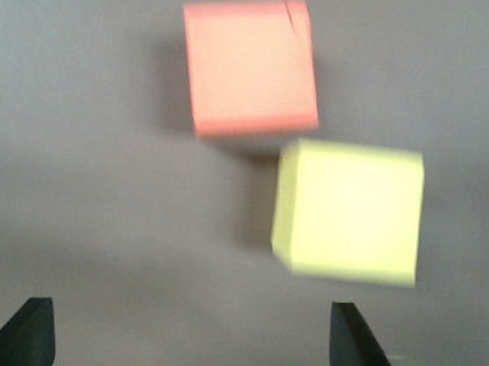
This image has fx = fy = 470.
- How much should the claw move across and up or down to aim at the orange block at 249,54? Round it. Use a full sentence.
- The sideways and vertical offset from the gripper's axis to the orange block at 249,54 is 2 centimetres to the right and 10 centimetres up.
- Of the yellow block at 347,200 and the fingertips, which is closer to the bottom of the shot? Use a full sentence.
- The fingertips are nearer the bottom of the shot than the yellow block at 347,200.
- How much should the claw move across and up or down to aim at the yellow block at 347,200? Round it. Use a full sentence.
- The sideways and vertical offset from the gripper's axis to the yellow block at 347,200 is 7 centimetres to the right and 3 centimetres up.
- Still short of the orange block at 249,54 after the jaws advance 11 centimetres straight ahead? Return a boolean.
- false
